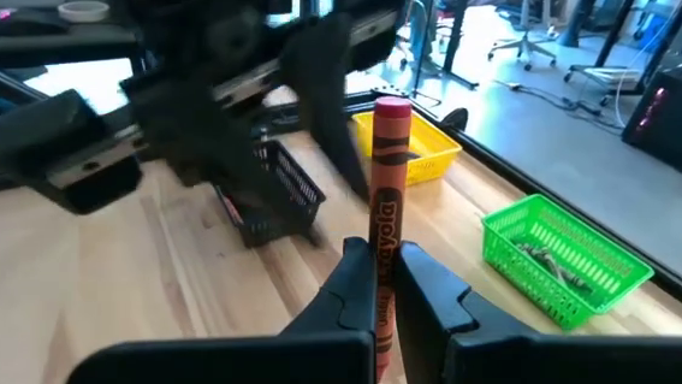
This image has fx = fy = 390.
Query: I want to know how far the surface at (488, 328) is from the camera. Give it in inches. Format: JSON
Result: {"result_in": 2.4}
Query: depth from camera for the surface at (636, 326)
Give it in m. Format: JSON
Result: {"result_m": 0.409}
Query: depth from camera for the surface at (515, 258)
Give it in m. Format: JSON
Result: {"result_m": 0.425}
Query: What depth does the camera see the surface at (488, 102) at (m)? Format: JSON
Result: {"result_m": 3.019}
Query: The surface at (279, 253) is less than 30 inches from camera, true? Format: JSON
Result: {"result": true}
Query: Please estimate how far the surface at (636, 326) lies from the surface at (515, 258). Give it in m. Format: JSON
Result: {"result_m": 0.149}
